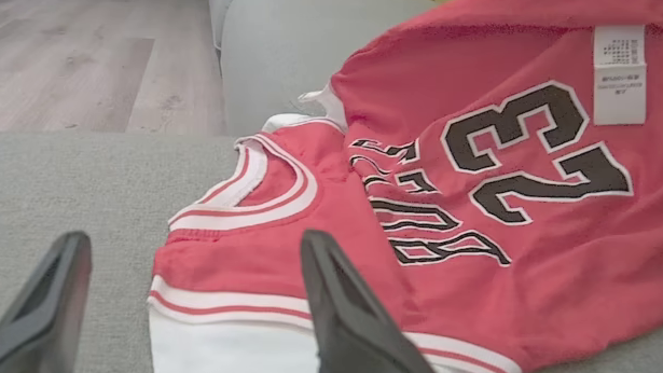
[request] Estimate how far from the lens the spot at (419, 56) is. Measure in m. Roughly is fine. Digits only.
[reply] 0.40
[request] Depth to the spot at (16, 73), please. Measure in m. Roughly is fine. Digits only.
[reply] 1.60
[request] Could you estimate how far the spot at (529, 365) is from the camera (m)? Roughly is fine. Digits only.
[reply] 0.24
[request] How far does the spot at (76, 39) lie from the point of view of this shot (m)? Roughly is fine. Digits only.
[reply] 2.06
